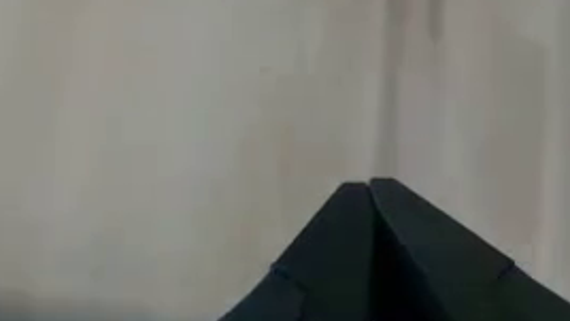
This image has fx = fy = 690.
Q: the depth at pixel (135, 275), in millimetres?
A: 352 millimetres
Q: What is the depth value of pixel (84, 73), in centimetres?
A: 34.9 centimetres
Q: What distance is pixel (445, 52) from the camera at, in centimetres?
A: 35.0 centimetres
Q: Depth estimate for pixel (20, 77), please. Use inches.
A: 13.7 inches
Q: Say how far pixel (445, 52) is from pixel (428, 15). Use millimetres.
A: 21 millimetres
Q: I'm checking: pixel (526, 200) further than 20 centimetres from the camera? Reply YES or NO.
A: YES
